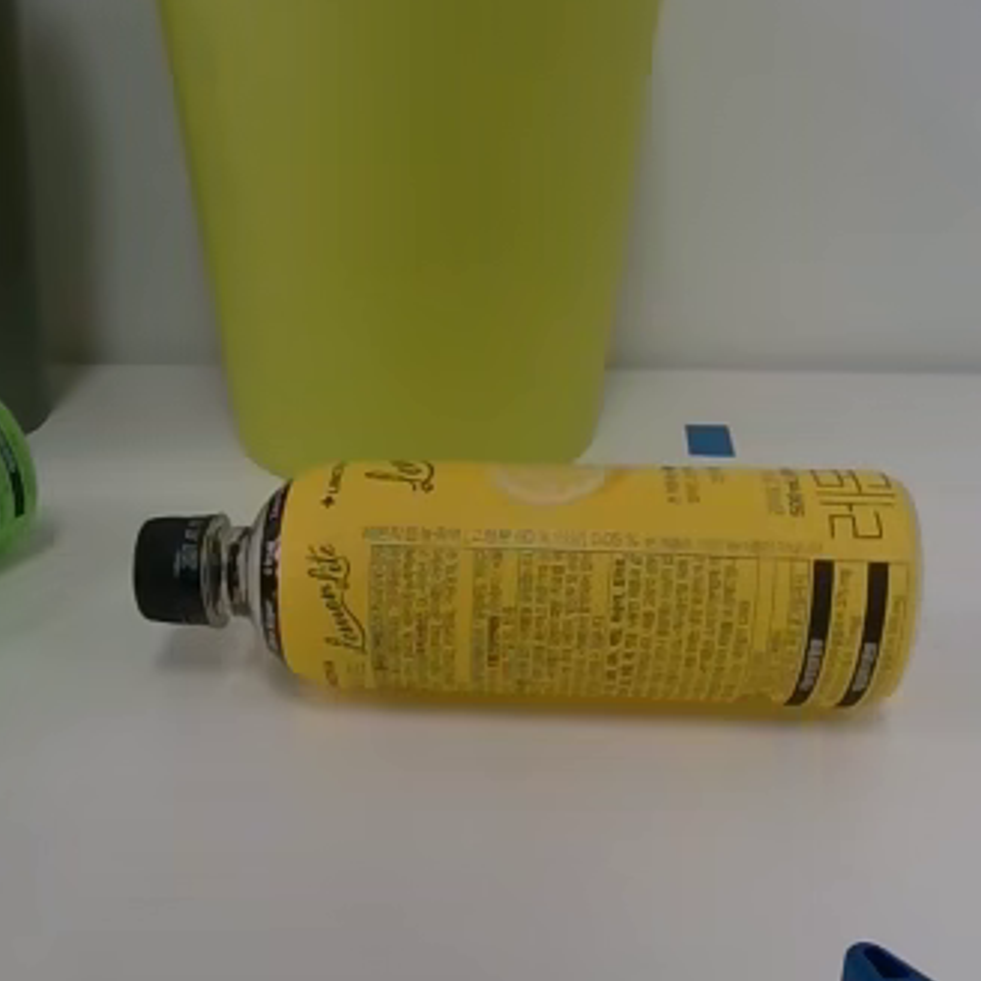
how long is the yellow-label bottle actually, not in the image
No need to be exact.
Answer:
It measures roughly 20 cm.
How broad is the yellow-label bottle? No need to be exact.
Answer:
Somewhere near 7 cm.
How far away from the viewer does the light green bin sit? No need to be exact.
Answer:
Close to 38 cm.
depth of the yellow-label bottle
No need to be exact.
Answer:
It's about 30 cm away.
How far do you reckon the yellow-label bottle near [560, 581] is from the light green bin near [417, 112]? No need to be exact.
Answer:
18 cm
